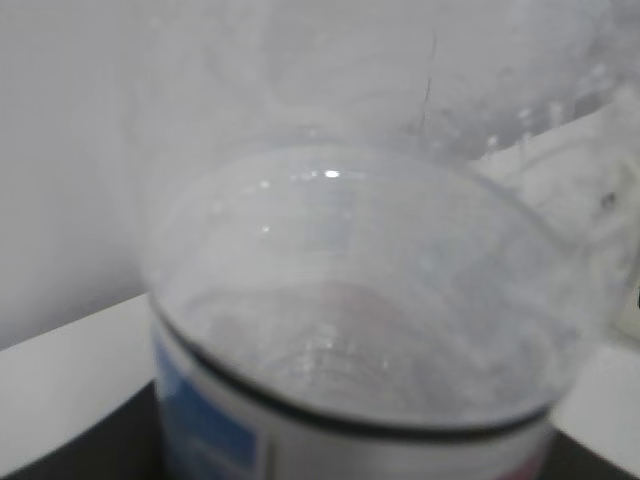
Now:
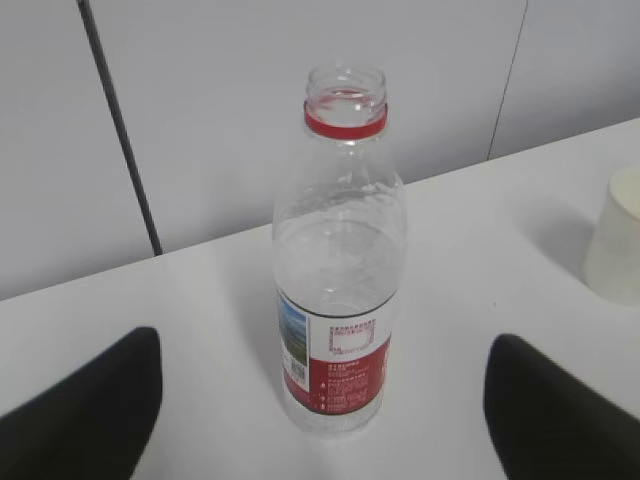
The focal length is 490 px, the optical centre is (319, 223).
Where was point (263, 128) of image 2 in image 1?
[106, 146]
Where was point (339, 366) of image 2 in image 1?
out of view
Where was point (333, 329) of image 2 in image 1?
out of view
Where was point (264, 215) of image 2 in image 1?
[125, 292]
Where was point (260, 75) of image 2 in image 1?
[89, 53]
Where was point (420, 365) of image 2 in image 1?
out of view
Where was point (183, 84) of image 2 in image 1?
out of view
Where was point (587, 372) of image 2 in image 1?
out of view
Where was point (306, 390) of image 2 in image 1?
out of view
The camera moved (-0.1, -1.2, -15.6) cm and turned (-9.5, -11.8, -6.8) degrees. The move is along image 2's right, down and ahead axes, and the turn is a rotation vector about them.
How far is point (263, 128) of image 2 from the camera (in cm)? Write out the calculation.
Same point in image 1: (106, 146)
Lens distortion: small
Without the rotation = (106, 146) rotated by (9.5, 11.8, 6.8) degrees = (226, 49)
Parallax in y = 49 − 128 = -79 px
Pixels from centre = 49 − 223 = -174 px
Depth = (focal length × move down − pixels from centre × move ahead) ÷ parallax = (490 × (-1.2) − (-174) × (-15.6)) ÷ (-79) = (-588 − 2714.4) ÷ (-79) = -3302.4 ÷ (-79) = 41.8 cm
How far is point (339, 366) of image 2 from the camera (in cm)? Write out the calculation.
Same point in image 1: out of view, so can't triangulate
Depth ≈ 24.5 cm
